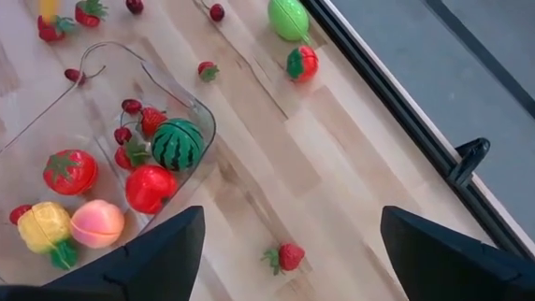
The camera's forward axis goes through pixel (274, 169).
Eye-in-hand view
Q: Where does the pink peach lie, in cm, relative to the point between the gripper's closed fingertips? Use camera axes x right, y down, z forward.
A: -20.2, 3.9, 22.5
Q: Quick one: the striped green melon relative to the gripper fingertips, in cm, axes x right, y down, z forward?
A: -11.7, -4.5, 23.4
